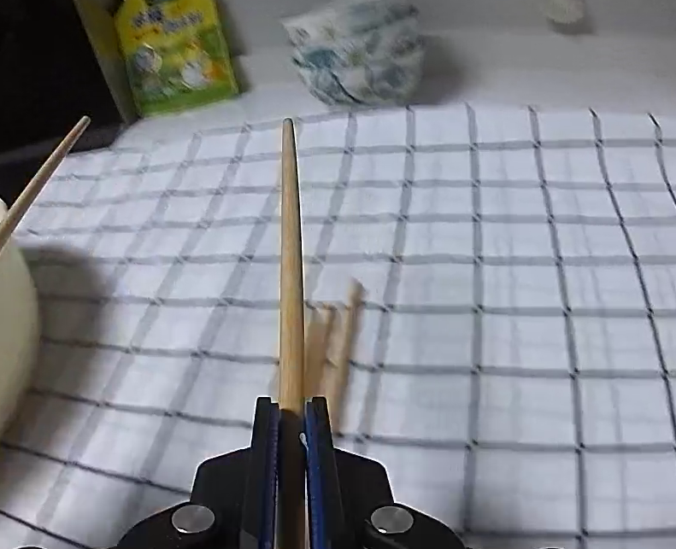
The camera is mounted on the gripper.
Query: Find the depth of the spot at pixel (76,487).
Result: Roughly 21.4 centimeters.
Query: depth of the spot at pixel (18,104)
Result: It's roughly 54.7 centimeters from the lens.
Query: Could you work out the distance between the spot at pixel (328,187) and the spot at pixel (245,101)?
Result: Best guess: 23.4 centimeters.
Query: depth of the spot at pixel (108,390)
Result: That's 25.9 centimeters.
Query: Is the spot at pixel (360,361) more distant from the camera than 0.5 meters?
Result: No
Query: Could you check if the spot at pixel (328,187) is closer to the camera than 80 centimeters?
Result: Yes
